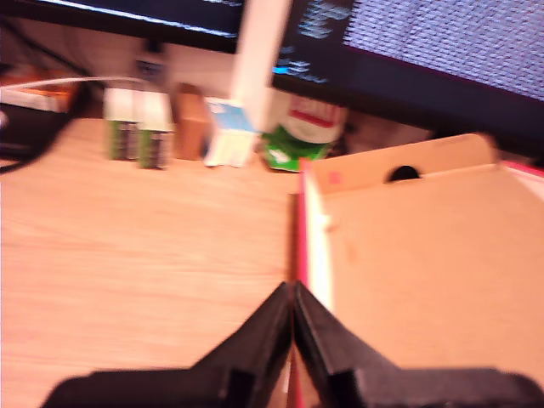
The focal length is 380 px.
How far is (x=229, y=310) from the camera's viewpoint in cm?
30.0

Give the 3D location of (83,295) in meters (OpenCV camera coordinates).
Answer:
(-0.139, 0.059, 0.272)

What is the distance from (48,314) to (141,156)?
0.227 meters

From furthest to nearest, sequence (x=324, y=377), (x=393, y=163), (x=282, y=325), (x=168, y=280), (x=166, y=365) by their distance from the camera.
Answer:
(x=393, y=163) → (x=168, y=280) → (x=166, y=365) → (x=282, y=325) → (x=324, y=377)

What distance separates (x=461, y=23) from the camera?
43.5 cm

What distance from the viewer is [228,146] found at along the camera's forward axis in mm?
500

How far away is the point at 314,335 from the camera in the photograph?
0.304 feet

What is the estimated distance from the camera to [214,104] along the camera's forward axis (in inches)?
21.09

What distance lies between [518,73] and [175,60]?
0.448m

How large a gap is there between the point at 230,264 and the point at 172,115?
0.265 metres

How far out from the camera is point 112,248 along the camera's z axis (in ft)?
1.050

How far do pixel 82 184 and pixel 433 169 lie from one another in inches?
14.38

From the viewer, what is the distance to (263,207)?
0.449 metres

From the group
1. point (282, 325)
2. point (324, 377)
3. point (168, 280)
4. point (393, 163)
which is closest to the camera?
point (324, 377)

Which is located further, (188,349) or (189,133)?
(189,133)

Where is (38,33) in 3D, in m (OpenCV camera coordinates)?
(-0.315, -0.232, 0.499)

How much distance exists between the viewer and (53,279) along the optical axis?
0.276 meters

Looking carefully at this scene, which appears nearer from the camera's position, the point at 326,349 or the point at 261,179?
the point at 326,349

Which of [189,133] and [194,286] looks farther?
[189,133]

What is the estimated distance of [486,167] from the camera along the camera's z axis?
415 millimetres

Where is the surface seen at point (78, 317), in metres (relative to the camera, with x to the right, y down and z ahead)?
(-0.134, 0.070, 0.256)

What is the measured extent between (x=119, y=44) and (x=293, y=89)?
254 millimetres

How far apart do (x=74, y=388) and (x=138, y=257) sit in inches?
10.94
